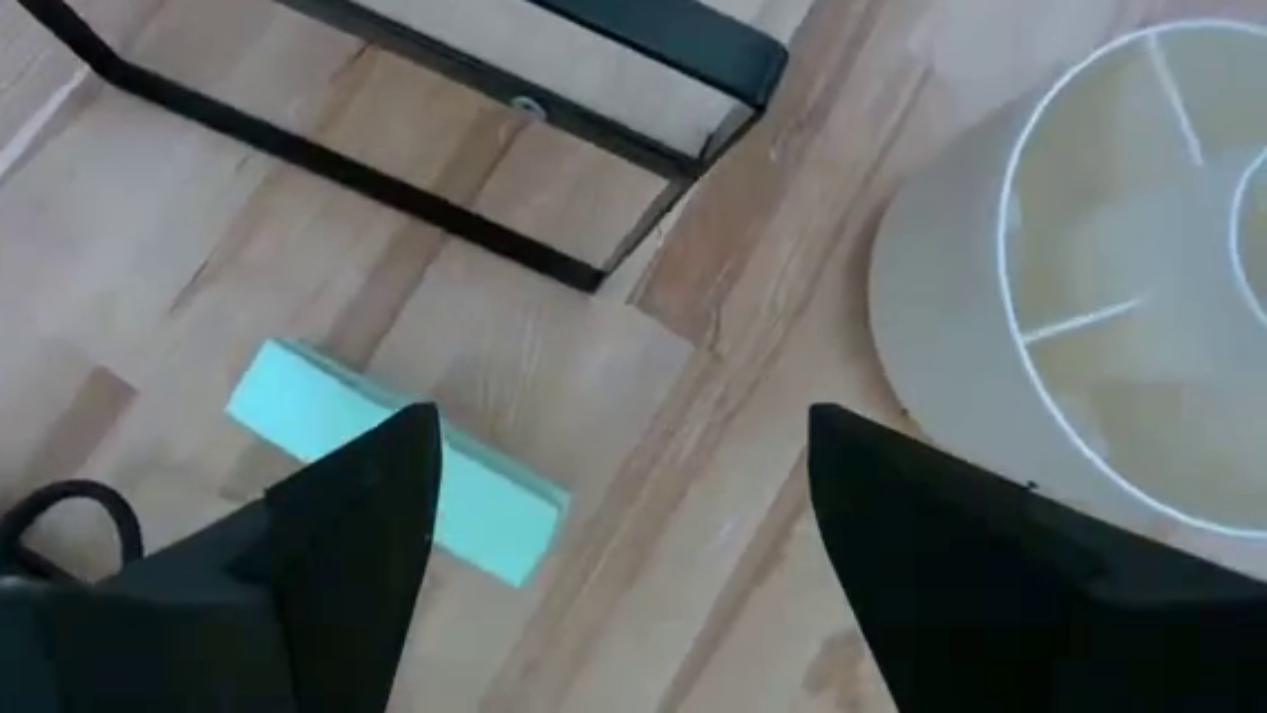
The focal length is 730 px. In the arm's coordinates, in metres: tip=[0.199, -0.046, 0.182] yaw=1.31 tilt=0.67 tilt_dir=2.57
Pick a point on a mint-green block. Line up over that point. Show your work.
Mint-green block: at (494, 512)
Where the gripper would land: (506, 483)
Offset right in the image ≈ -0.003 m
Offset up in the image ≈ -0.008 m
Image right, in the arm's axes = (cos(yaw), sin(yaw)) = (cos(1.31), sin(1.31)) = (0.258, 0.966)
Image up, in the arm's axes = (-sin(yaw), cos(yaw)) = (-0.966, 0.258)
Move = offset right × image right + offset up × image up = -0.003 × (0.258, 0.966) + (-0.008) × (-0.966, 0.258) = (0.007, -0.005) m
Goal = tip + move = (0.199, -0.046) + (0.007, -0.005) = (0.206, -0.051) m
Length of the move = √(0.007² + (-0.005)²) = 0.009 m
Lined up before the move (within 0.02 m)? 0.009 < 0.02, so yes
